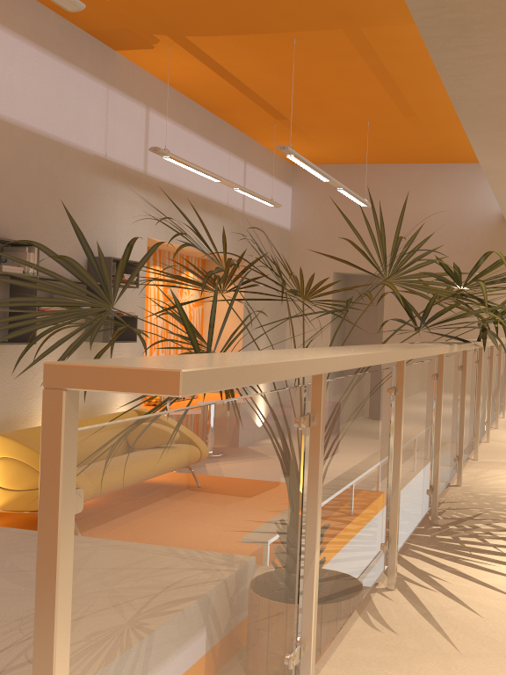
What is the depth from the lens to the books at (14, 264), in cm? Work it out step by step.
Edge pixels: (1, 259), (28, 259)
True size parallel to the image plane ≈ 21.3 cm
Size in the image = 28 − 1 = 27 px
Focal length ≈ 780 px
Depth = focal length × true size / size in the image = 780 × 21.3 / 27 = 615.3 cm
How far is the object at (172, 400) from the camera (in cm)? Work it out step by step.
Edge pixels: (152, 399), (187, 400)
True size parallel to the image plane ≈ 43.4 cm
Size in the image = √((187 − 152)² + (400 − 399)²) = 35 px
Depth = focal length × true size / size in the image = 780 × 43.4 / 35 = 967.2 cm
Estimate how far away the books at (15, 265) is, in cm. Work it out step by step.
Edge pixels: (0, 267), (28, 267)
True size parallel to the image plane ≈ 21.7 cm
Size in the image = 28 − 0 = 28 px
Depth = focal length × true size / size in the image = 780 × 21.7 / 28 = 604.5 cm
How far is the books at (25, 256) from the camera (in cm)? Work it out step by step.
Edge pixels: (24, 246), (24, 274)
True size parallel to the image plane ≈ 22.5 cm
Size in the image = 274 − 246 = 28 px
Depth = focal length × true size / size in the image = 780 × 22.5 / 28 = 626.8 cm
